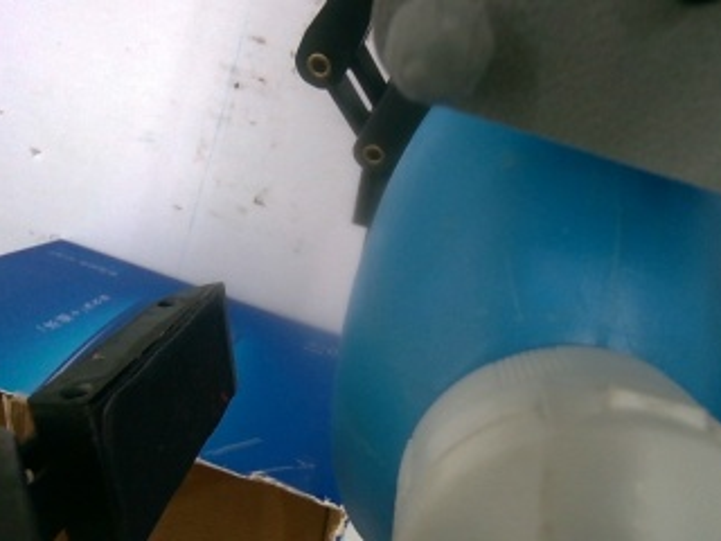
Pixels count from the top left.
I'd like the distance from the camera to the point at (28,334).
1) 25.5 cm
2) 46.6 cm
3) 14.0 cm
1
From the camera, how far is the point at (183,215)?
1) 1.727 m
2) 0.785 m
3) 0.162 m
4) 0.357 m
4
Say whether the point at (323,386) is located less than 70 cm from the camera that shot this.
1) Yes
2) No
1
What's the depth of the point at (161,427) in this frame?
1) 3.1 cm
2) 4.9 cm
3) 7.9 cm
3
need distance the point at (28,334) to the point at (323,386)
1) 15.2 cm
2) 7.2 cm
1
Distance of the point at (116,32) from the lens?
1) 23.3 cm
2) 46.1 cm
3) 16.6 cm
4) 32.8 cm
4
